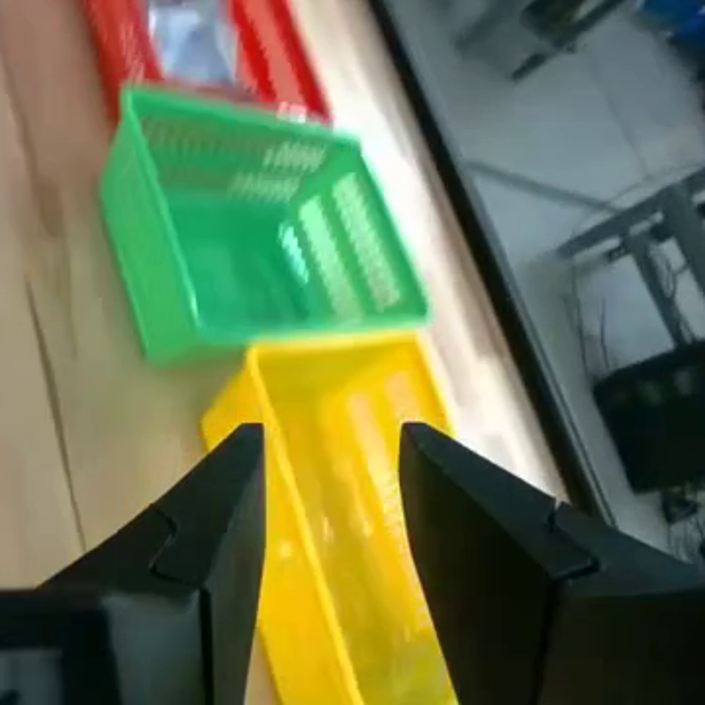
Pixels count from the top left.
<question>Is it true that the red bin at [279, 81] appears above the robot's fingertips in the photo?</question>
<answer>yes</answer>
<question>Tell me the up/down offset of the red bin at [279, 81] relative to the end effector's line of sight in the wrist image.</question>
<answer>7.0 centimeters up</answer>
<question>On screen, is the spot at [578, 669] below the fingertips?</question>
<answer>yes</answer>
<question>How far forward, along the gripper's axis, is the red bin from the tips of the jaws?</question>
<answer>about 30.0 centimeters</answer>
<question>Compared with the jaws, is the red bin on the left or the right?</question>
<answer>left</answer>
